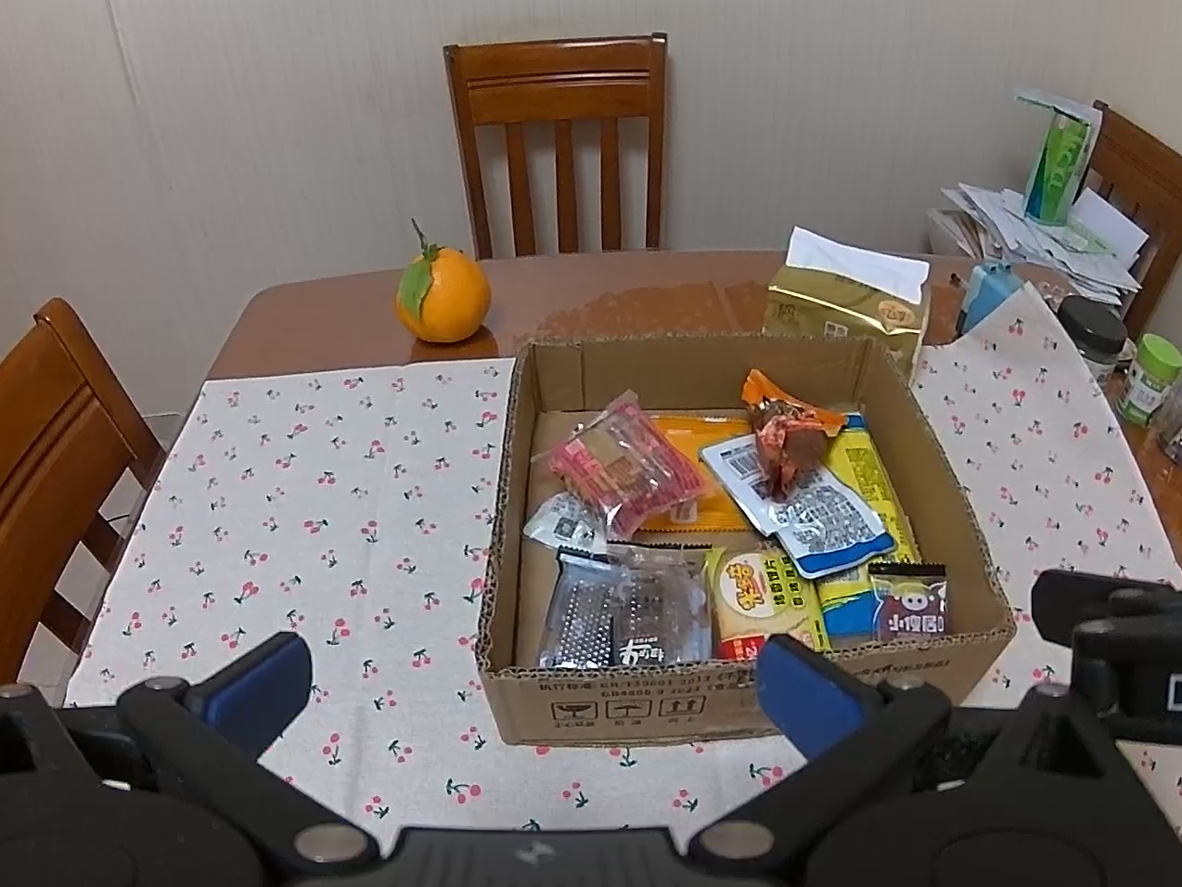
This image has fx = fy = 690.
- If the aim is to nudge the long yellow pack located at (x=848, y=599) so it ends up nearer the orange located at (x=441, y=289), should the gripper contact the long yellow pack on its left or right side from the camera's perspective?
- right
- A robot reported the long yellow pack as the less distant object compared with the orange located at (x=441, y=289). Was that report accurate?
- yes
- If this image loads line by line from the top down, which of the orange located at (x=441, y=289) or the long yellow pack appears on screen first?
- the orange
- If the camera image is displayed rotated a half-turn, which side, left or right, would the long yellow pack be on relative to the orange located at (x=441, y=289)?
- left
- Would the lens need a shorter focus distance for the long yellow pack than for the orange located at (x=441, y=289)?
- yes
